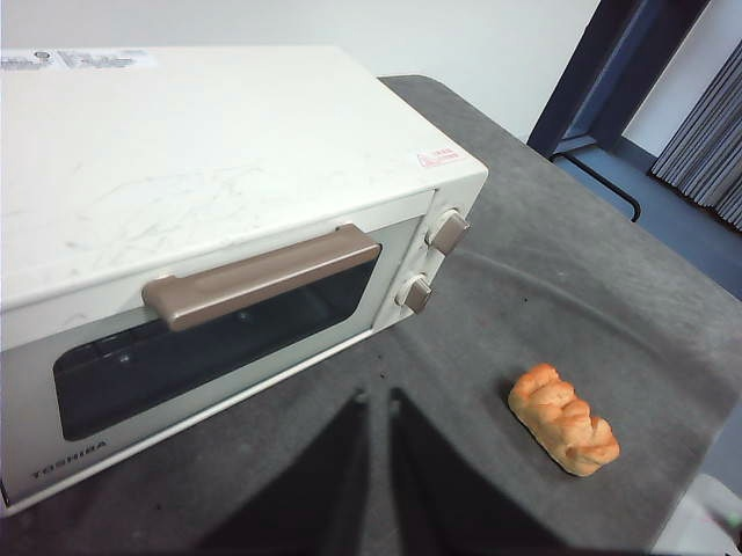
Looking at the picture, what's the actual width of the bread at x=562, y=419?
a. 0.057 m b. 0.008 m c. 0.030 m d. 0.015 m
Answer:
a.
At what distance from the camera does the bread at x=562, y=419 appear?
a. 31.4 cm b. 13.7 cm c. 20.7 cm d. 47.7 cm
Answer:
d.
